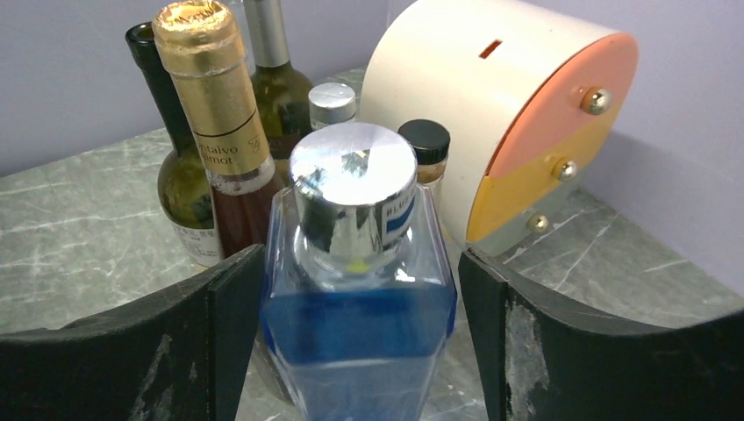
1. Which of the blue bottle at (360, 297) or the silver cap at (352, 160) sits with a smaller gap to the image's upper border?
The silver cap.
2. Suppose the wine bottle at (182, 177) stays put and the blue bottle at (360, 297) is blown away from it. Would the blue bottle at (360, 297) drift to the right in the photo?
Yes.
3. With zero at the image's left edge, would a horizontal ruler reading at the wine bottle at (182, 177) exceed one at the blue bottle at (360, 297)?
No.
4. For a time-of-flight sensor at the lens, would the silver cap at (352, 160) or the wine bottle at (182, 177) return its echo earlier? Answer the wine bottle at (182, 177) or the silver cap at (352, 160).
The silver cap.
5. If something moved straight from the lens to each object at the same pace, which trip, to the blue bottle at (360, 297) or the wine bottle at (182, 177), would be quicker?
The blue bottle.
